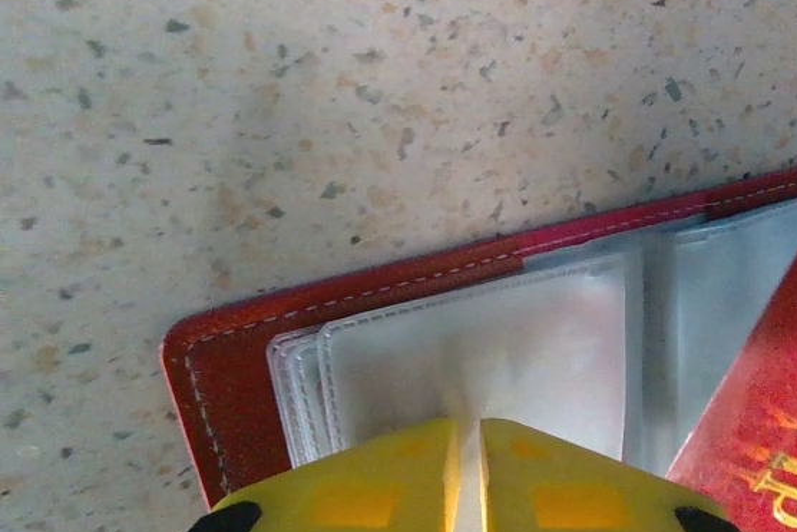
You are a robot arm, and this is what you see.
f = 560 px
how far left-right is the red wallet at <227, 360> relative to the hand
1.4in to the left
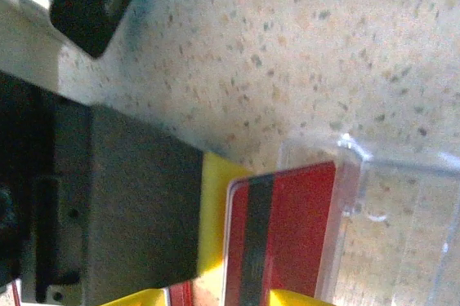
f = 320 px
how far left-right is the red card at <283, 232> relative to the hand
0.8in to the right
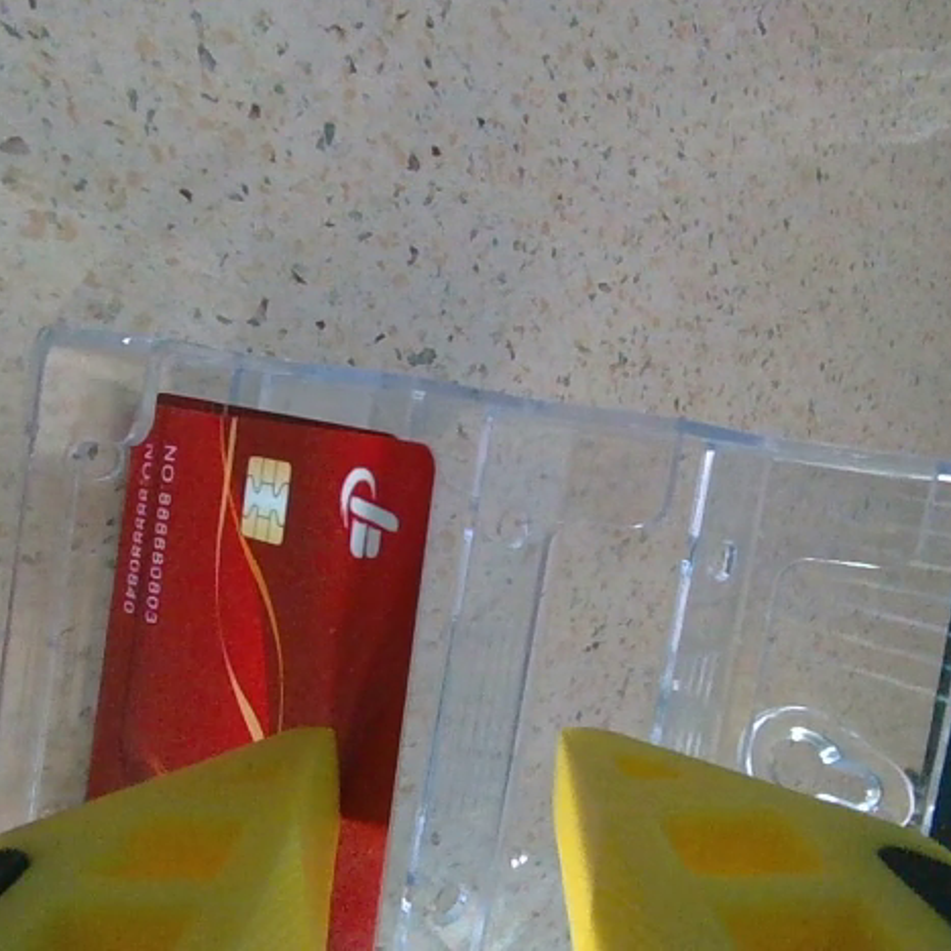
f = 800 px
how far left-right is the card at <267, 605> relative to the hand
0.9in to the left
